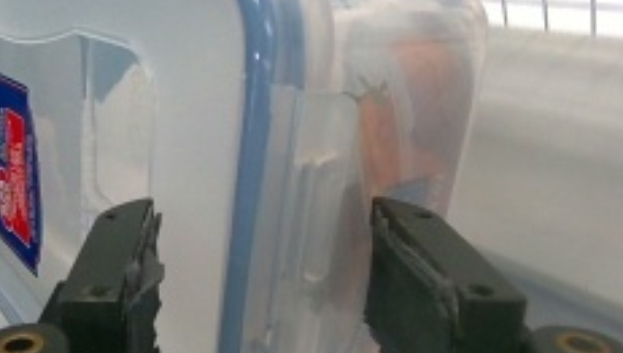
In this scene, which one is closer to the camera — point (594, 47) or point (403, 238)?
point (403, 238)

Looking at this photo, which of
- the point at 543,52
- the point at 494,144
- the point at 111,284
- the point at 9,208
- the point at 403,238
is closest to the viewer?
the point at 111,284

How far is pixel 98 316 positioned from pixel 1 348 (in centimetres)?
1.2

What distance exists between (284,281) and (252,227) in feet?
0.04

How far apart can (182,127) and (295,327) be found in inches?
1.51

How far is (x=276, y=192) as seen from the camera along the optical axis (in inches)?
3.42

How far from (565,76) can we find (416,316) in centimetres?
29.8

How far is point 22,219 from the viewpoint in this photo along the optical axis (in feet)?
0.61

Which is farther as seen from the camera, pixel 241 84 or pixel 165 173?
pixel 165 173

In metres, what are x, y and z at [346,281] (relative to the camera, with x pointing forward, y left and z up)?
(0.110, -0.006, -0.019)

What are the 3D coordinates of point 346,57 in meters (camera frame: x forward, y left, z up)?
(0.095, -0.005, 0.018)

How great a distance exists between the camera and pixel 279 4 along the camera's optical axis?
0.268 ft

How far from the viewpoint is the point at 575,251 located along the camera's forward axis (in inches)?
10.81

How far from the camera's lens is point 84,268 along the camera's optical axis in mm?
75

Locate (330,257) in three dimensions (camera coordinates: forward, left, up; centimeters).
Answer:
(10.0, -0.3, -1.4)

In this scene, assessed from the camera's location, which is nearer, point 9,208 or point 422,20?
point 422,20

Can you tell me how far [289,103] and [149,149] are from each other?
3.9 cm

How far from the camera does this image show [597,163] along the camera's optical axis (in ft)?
0.99

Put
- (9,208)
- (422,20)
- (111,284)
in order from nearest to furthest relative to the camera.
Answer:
(111,284) → (422,20) → (9,208)

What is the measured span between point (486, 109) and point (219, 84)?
286mm

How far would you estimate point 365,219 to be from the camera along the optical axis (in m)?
0.11

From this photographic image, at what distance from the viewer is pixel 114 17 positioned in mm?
115

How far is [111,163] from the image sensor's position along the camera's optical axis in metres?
0.13
